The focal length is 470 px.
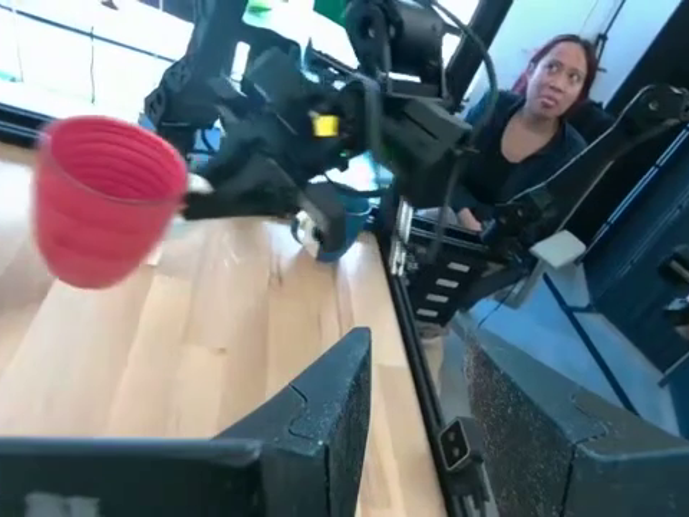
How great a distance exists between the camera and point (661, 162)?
99.76 inches

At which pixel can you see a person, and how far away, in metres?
[541, 106], 1.425 metres

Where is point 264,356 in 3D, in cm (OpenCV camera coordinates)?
(-9.1, 11.4, 54.1)

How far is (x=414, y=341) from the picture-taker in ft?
2.139

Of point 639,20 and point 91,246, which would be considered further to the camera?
point 639,20

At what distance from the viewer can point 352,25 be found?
37.9cm

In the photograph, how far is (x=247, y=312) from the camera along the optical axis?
585mm

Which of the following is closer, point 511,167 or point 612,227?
point 511,167

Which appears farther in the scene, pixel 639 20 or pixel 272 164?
pixel 639 20

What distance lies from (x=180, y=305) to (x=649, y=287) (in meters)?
2.665

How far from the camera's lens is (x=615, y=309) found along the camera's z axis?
262.3cm

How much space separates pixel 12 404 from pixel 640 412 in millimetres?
2490

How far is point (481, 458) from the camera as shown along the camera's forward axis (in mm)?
472

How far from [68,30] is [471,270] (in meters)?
2.470

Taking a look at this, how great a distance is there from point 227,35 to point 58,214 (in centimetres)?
39.3

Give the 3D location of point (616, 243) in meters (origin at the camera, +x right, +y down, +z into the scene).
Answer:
(1.655, -0.091, 2.715)

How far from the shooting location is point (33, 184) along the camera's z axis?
0.976ft

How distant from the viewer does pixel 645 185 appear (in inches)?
102.18
